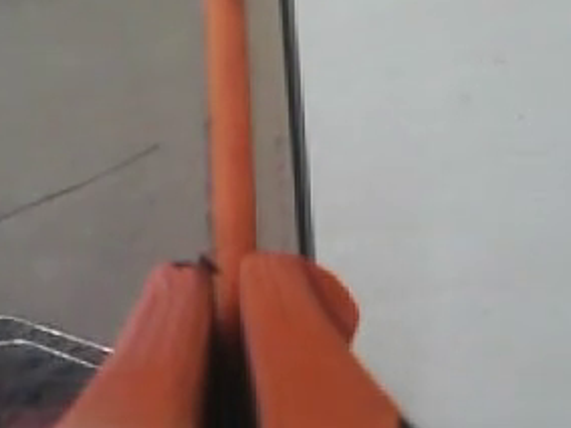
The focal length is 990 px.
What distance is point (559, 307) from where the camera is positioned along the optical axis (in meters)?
0.39

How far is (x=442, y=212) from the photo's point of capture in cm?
43.8

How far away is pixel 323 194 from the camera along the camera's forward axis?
0.47 meters

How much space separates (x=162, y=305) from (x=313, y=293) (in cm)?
1.6

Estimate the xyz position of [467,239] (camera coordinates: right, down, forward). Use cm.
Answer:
(7.5, 1.0, 42.6)

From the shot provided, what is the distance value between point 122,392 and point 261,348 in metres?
0.01

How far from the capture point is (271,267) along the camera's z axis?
0.12 m

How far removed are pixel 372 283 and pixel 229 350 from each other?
1.066 feet

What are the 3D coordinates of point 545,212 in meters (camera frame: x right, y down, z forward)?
(0.105, -0.001, 0.418)

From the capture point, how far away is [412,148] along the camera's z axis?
0.47m

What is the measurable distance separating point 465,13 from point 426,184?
10.7 cm

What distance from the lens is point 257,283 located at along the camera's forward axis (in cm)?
11.0

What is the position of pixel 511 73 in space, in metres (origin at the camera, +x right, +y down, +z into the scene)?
(0.105, -0.065, 0.467)

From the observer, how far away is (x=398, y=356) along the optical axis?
407 millimetres

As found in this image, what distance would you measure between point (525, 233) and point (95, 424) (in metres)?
0.35

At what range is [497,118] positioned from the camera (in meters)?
0.46

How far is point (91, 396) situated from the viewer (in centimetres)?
8.9
